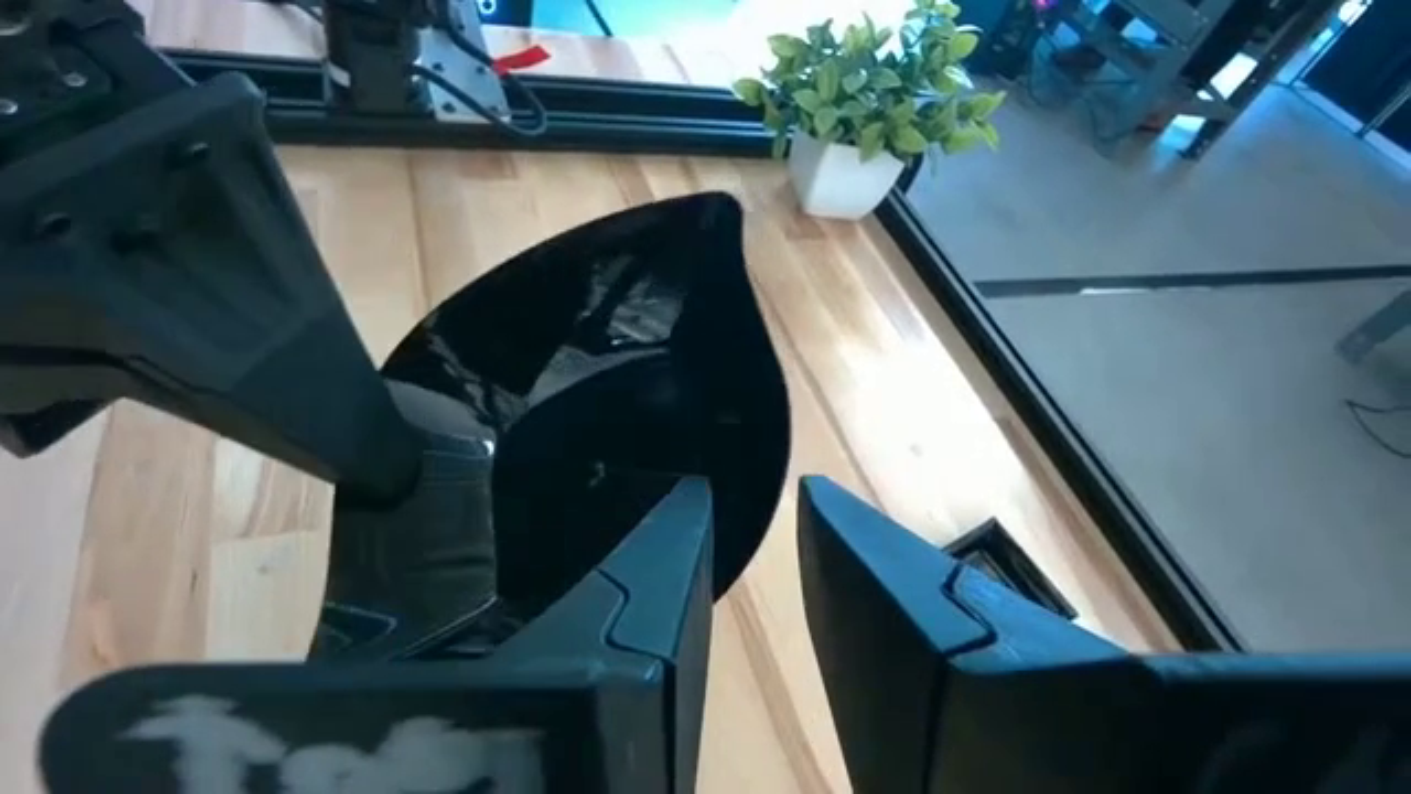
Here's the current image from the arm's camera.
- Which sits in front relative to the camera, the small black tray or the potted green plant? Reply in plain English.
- Comparing how far the small black tray and the potted green plant are from the camera, the nearer is the small black tray.
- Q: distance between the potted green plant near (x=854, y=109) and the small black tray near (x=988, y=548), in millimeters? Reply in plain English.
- A straight line from the potted green plant near (x=854, y=109) to the small black tray near (x=988, y=548) would be 285 mm long.
